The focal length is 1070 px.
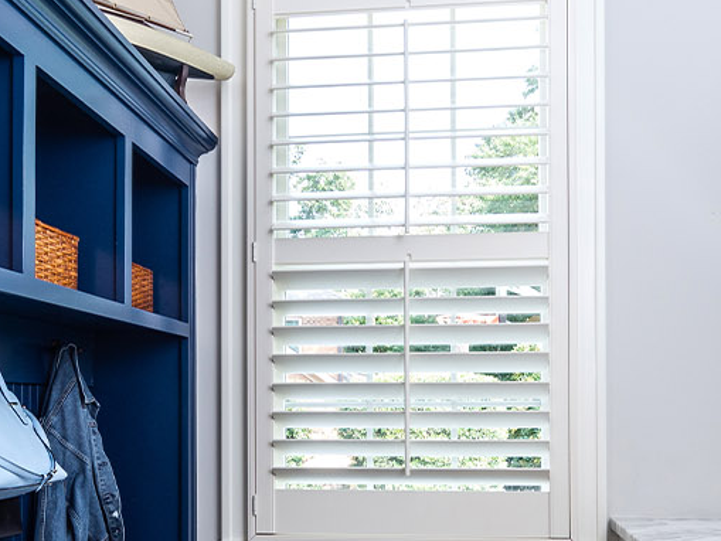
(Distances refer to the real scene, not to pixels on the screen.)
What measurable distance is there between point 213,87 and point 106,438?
866 mm

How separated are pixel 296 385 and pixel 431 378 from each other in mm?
312

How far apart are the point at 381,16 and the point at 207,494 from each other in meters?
1.21

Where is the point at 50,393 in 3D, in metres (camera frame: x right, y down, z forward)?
(-0.58, 0.23, 2.08)

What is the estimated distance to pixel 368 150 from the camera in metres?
2.52

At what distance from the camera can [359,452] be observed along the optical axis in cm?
245

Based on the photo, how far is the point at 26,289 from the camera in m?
1.52

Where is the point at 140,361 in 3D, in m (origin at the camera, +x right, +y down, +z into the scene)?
(-0.47, 0.20, 2.37)

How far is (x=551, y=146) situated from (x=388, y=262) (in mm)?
463

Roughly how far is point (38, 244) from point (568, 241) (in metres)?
1.22

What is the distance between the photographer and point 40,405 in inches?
82.8

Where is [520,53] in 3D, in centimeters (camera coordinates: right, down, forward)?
(37, -51, 247)

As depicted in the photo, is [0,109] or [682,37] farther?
[682,37]

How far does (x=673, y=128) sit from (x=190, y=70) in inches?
43.6

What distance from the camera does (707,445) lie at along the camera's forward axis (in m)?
2.39

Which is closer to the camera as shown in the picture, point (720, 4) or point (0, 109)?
point (0, 109)

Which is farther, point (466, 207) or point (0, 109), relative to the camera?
point (466, 207)

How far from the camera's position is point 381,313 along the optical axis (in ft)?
8.13

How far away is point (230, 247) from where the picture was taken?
2.58m

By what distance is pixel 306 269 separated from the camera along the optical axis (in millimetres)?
2531

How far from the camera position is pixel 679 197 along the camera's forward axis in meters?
2.44
